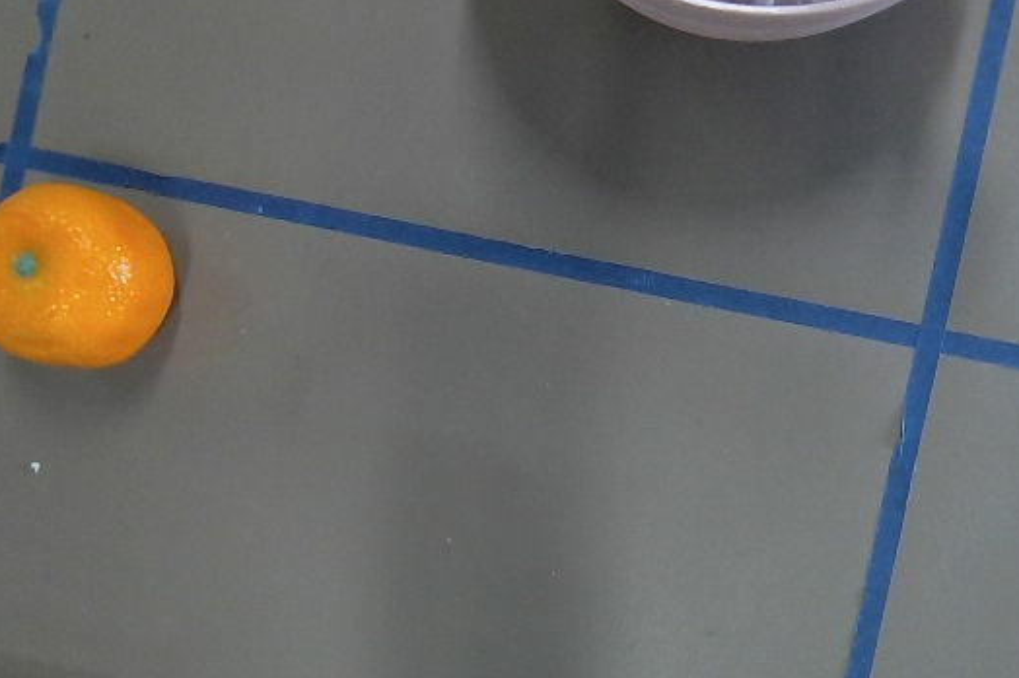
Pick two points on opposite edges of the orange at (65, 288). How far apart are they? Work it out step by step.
Physical size ≈ 7.1 cm
Edges: (58, 364), (76, 186)
Size in the image = √((76 − 58)² + (364 − 186)²) = 179 px
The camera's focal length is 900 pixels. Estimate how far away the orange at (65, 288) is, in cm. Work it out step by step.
Distance from the camera = focal length × physical size / size in the image = 900 × 7.1 / 179 = 35.7 cm
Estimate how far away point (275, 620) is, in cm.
38.7
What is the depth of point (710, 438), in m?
0.376
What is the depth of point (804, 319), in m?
0.373
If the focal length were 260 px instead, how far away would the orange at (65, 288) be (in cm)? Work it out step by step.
Distance from the camera = focal length × physical size / size in the image = 260 × 7.1 / 179 = 10.3 cm
